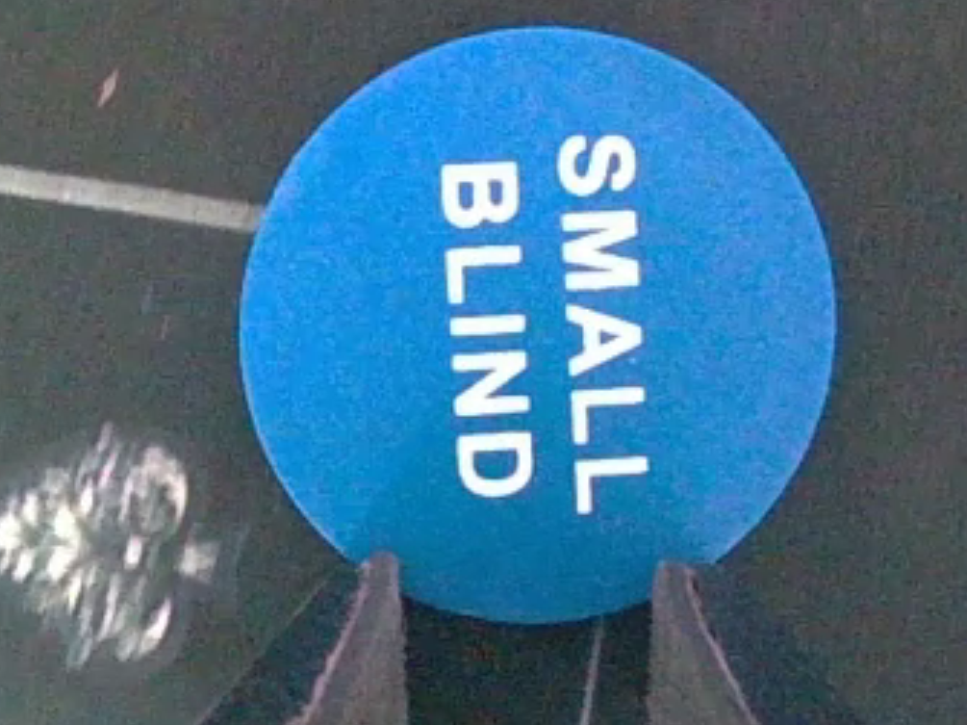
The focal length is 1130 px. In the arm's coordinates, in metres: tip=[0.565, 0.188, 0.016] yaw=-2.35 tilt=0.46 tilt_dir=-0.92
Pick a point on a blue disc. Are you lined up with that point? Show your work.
Blue disc: pixel (538, 324)
Spot straight below the gripper: (529, 619)
Error right in the picture ≈ 0.000 m
Error up in the picture ≈ 0.025 m
Picture right, in the arm's axes = (cos(yaw), sin(yaw)) = (cos(-2.35), sin(-2.35)) = (-0.703, -0.711)
Picture up, in the arm's axes = (-sin(yaw), cos(yaw)) = (0.711, -0.703)
Move = error right * picture right + error up * picture up = 0.000 * (-0.703, -0.711) + 0.025 * (0.711, -0.703) = (0.018, -0.018) m
Goal = tip + move = (0.565, 0.188) + (0.018, -0.018) = (0.583, 0.170) m
Distance to move = sqrt(0.018^2 + (-0.018)^2) = 0.025 m
Lined up (within 0.02 m)? 0.025 >= 0.02, so no
